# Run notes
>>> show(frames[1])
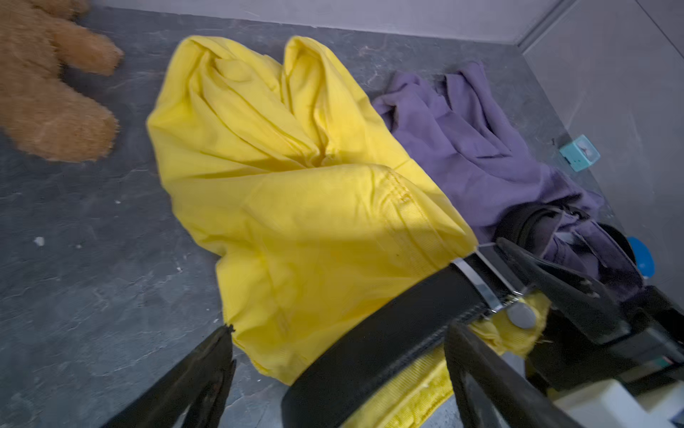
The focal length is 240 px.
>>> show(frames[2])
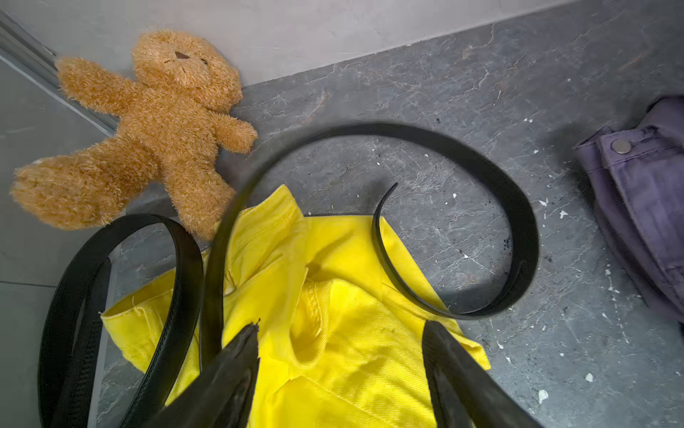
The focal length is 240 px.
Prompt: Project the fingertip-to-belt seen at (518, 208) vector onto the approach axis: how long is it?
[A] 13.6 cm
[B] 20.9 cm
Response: B

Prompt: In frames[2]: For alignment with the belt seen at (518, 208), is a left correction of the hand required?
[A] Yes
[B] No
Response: B

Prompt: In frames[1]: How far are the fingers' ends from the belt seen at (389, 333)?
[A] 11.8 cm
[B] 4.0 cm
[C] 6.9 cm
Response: C

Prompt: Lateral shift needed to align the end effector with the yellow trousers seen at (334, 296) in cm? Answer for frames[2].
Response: left by 0.8 cm

